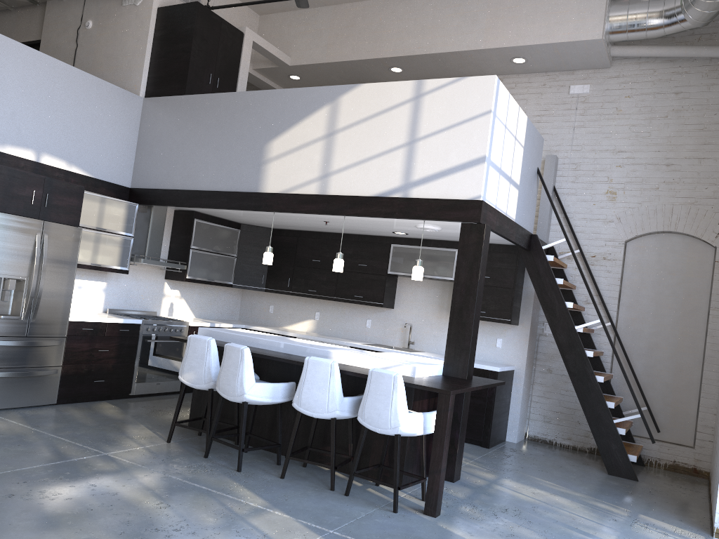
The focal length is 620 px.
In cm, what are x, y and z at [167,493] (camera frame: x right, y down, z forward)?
(-125, 140, 405)

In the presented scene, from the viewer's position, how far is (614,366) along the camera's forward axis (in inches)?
287

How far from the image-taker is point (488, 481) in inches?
212

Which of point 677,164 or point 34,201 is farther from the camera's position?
point 677,164

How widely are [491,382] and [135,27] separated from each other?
6.03 m

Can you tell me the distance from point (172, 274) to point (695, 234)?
246 inches

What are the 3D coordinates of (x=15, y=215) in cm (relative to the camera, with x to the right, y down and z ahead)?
(-311, -58, 564)

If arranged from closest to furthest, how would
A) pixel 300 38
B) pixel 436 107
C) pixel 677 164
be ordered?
1. pixel 436 107
2. pixel 677 164
3. pixel 300 38

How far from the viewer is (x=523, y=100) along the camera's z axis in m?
8.04

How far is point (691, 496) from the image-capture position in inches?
229

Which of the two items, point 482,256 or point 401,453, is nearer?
point 401,453

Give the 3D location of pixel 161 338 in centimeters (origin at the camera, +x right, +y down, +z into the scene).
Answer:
(-230, 69, 722)

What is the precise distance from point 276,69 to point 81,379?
5.17m

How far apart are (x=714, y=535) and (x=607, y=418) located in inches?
68.8

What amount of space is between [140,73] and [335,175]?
10.4 ft

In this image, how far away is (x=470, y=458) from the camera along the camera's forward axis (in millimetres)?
6178

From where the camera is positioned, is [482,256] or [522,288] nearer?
[482,256]

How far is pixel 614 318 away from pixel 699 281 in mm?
986

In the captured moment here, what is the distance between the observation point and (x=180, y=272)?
794cm

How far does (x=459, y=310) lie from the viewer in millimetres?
5323

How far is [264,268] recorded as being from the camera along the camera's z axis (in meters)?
8.83

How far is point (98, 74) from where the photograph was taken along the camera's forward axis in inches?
311

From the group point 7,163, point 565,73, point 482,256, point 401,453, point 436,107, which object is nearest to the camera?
point 401,453
